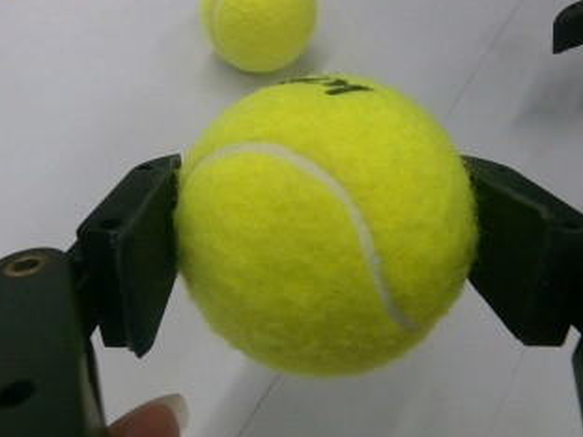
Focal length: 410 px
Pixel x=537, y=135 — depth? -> Its depth is about 24.9 centimetres.
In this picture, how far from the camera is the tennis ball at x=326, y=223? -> Somewhere near 7.7 centimetres.
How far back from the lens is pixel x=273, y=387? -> I'd say 18.2 centimetres.
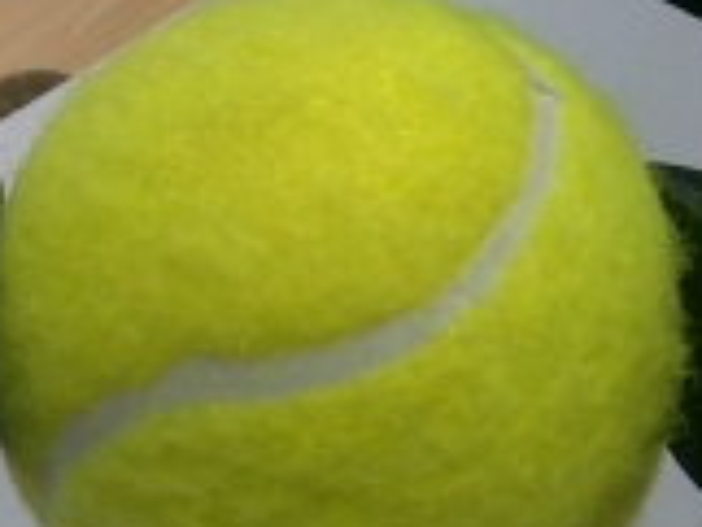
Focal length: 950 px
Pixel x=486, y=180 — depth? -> Its depth is about 8.2 centimetres.
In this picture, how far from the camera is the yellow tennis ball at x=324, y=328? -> Somewhere near 7.6 centimetres.
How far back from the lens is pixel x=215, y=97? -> I'd say 8.5 centimetres.
